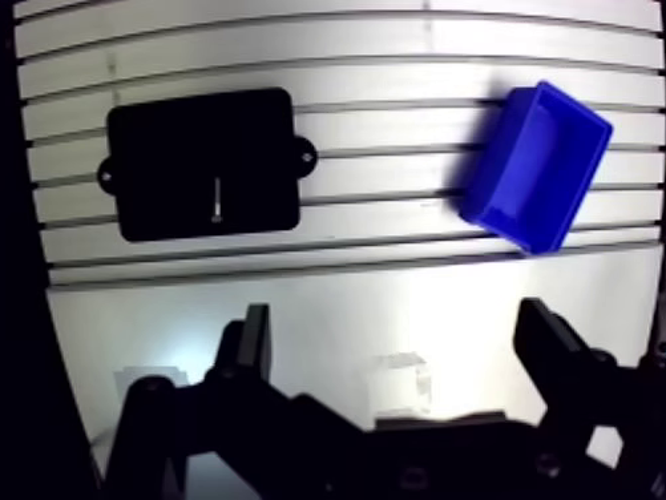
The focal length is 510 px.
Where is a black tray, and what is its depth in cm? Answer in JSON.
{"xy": [157, 145], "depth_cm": 51.7}
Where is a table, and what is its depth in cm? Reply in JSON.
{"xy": [383, 81], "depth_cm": 51.5}
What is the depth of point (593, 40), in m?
0.497
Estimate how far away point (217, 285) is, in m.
0.567
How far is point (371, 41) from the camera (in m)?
0.502
